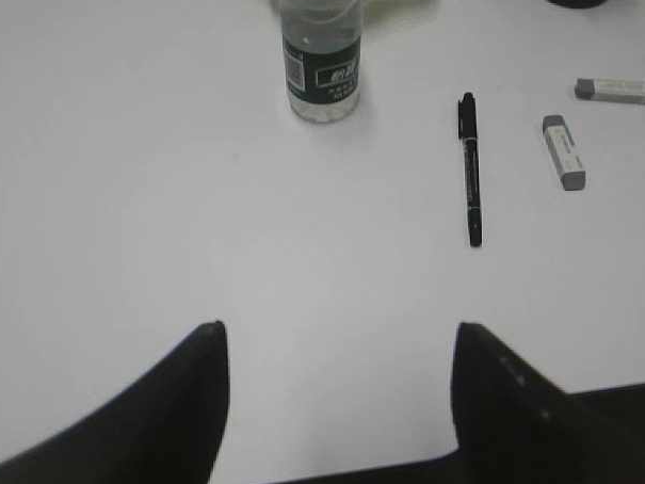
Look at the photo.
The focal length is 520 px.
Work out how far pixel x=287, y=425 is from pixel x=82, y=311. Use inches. 6.2 inches
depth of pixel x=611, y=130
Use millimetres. 421 millimetres
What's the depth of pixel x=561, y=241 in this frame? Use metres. 0.376 metres
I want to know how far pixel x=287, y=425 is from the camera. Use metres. 0.322 metres
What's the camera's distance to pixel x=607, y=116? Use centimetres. 42.8 centimetres
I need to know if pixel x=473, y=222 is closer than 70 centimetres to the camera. yes
